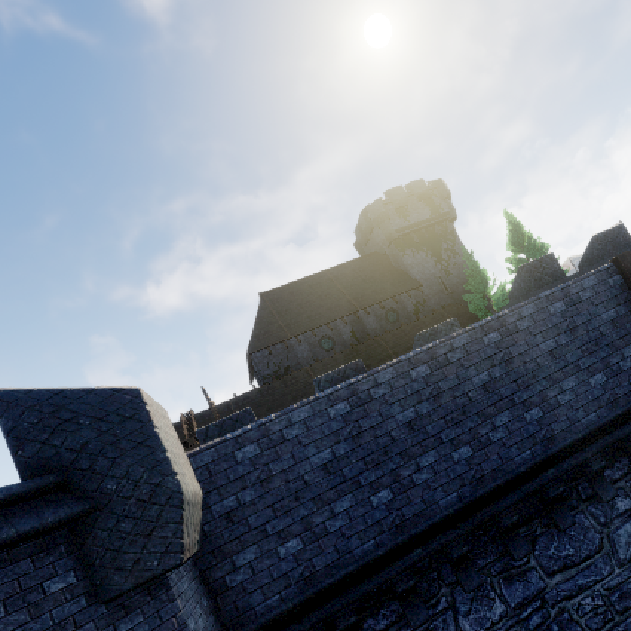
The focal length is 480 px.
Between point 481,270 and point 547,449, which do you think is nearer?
point 547,449

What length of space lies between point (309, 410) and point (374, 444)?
1148mm

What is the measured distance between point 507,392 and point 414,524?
2730 mm

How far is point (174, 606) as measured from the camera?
471 centimetres

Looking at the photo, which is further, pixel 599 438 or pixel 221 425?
pixel 221 425

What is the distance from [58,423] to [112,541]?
124cm

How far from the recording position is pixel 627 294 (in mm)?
8630

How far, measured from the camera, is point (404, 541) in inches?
261

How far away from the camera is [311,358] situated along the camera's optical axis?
3679 cm

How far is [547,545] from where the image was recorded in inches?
286

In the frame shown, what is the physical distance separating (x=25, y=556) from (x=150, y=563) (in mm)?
984

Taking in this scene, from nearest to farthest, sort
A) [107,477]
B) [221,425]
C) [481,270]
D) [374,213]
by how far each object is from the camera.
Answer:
1. [107,477]
2. [221,425]
3. [481,270]
4. [374,213]

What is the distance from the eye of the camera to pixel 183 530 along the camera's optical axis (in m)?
4.59

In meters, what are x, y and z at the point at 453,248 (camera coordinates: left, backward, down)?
(-12.43, -41.88, -5.77)

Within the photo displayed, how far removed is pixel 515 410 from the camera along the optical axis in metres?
7.58

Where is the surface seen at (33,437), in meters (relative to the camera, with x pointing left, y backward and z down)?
(2.63, -4.79, 1.19)

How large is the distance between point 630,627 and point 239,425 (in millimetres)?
8721

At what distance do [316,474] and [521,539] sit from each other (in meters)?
3.64

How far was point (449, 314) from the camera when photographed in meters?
37.5

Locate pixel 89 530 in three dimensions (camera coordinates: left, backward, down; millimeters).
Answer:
(2069, -4520, 2024)

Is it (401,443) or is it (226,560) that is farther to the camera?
(401,443)

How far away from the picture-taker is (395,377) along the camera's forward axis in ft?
24.9

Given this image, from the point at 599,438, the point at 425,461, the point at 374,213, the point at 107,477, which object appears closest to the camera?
the point at 107,477
